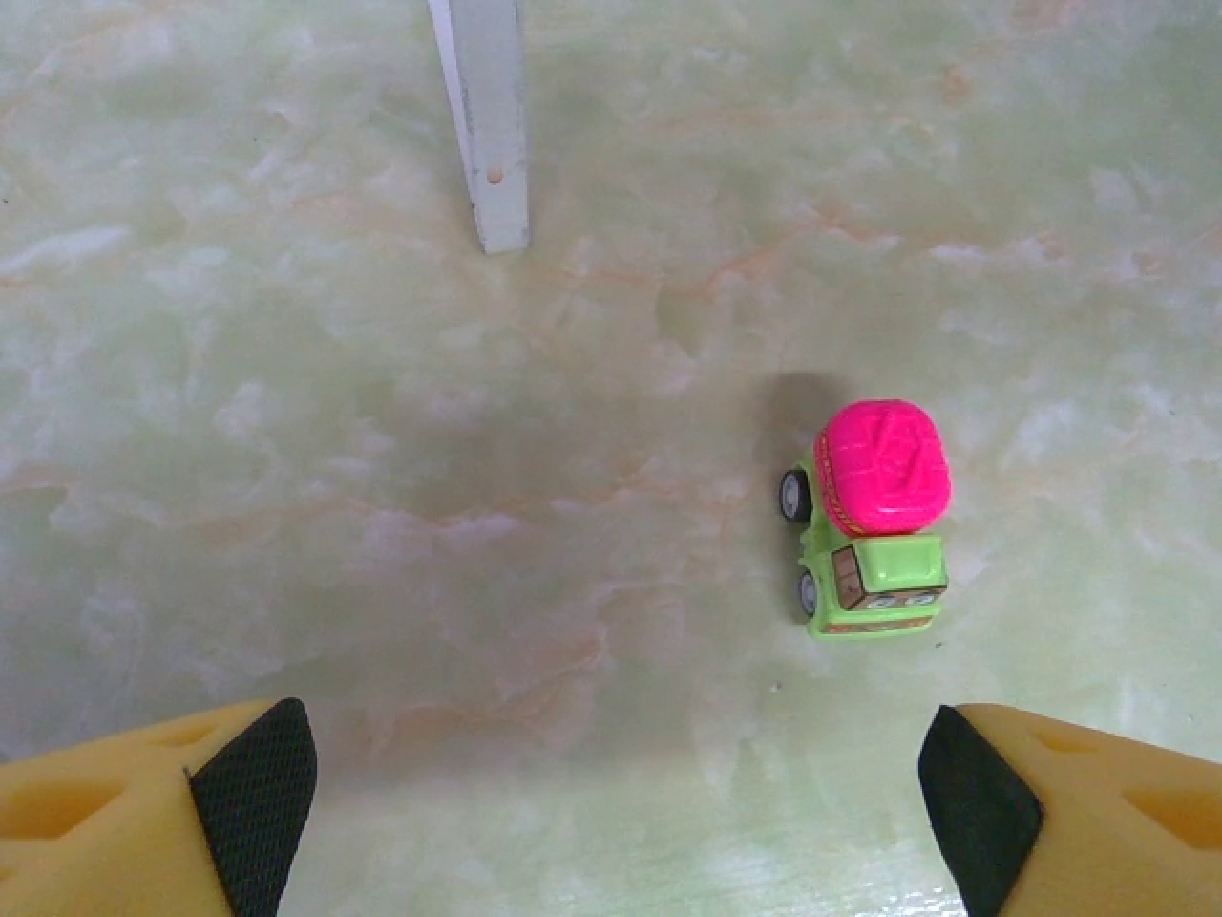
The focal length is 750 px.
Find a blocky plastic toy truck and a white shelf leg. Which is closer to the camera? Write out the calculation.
Blocky plastic toy truck: at (871, 486), depth ≈ 15.6 cm
White shelf leg: at (478, 29), depth ≈ 12.4 cm
Comparison: 12.4 < 15.6
Closer: white shelf leg
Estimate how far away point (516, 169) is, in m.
0.16
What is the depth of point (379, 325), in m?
0.19
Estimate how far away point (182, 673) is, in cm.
16.4
